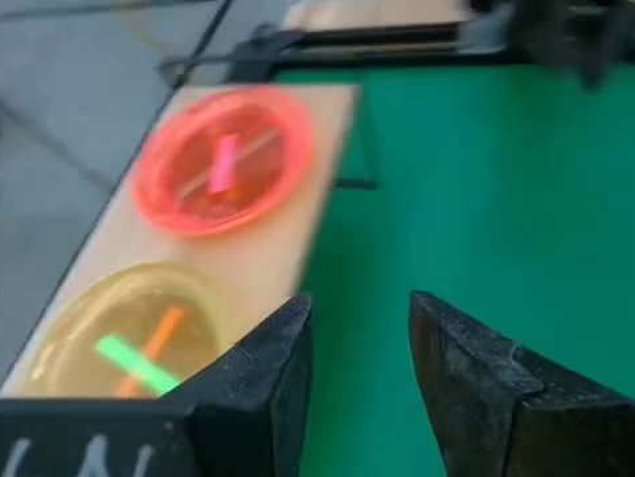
Say how far the point at (52, 39) is from the point at (62, 106).
Options: 68.8 centimetres | 34.5 centimetres
68.8 centimetres
camera to the point at (248, 251) distance pls
Options: 31.5 centimetres | 50.1 centimetres | 19.8 centimetres
31.5 centimetres
Distance, the point at (388, 369) to the point at (33, 20)?
Options: 197.9 centimetres | 331.1 centimetres
331.1 centimetres
What depth does the camera see the point at (275, 371) at?
Options: 13.2 centimetres | 9.3 centimetres | 6.6 centimetres
6.6 centimetres
Tell me which of the point at (33, 20) and the point at (62, 106) sits nearer to the lens.
Options: the point at (62, 106) | the point at (33, 20)
the point at (62, 106)
How far away from the viewer does the point at (388, 369) sit?
Options: 18.4 centimetres | 38.5 centimetres
38.5 centimetres
The point at (429, 228) closer than the point at (52, 39)?
Options: Yes | No
Yes
Calculate the distance from the point at (248, 251) to the point at (275, 371).
Options: 72.3 centimetres | 25.3 centimetres | 15.0 centimetres | 42.8 centimetres
25.3 centimetres
